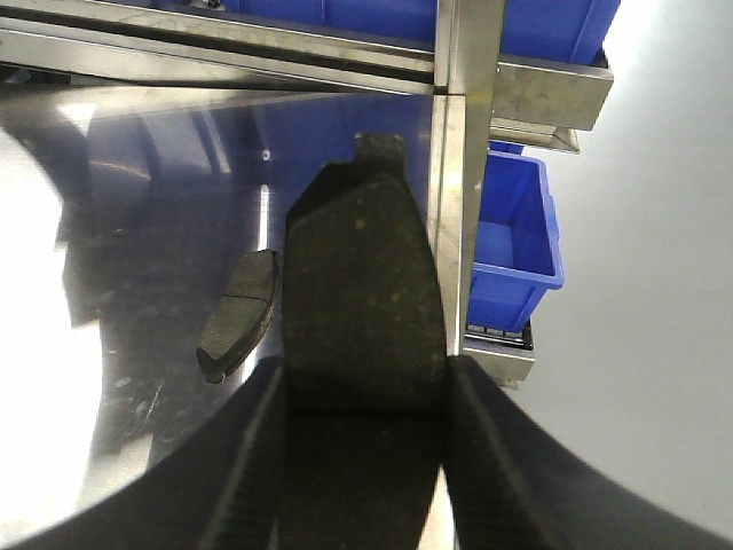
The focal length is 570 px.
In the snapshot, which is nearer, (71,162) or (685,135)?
(71,162)

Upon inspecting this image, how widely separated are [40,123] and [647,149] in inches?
70.28

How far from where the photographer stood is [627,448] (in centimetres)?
118.9

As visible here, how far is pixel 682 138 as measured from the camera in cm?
190.1

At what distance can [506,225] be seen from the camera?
4.529ft

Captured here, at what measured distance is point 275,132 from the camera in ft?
1.86

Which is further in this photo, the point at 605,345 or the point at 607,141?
the point at 607,141

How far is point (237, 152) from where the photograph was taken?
21.33 inches

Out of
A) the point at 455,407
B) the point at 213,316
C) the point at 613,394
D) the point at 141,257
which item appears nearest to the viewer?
the point at 455,407

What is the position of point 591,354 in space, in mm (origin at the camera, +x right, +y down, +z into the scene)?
(512, 229, 1348)

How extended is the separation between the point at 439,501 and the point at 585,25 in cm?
52.9

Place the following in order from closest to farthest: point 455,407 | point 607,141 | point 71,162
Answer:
point 455,407
point 71,162
point 607,141

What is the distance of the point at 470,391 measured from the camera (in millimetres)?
99

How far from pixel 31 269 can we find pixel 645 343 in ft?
4.21

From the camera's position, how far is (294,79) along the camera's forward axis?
63.6cm

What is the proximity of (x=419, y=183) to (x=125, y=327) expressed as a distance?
26.2 cm

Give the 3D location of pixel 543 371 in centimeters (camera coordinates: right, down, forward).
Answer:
(38.4, 25.9, 129.6)

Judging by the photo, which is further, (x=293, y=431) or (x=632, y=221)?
(x=632, y=221)

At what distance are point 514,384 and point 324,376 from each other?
3.900 ft

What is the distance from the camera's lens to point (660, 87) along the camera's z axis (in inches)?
83.37

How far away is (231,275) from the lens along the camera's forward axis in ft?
1.32

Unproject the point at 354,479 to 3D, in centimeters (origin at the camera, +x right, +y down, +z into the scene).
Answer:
(-0.4, 4.5, 11.6)

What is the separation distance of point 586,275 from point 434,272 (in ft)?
4.87
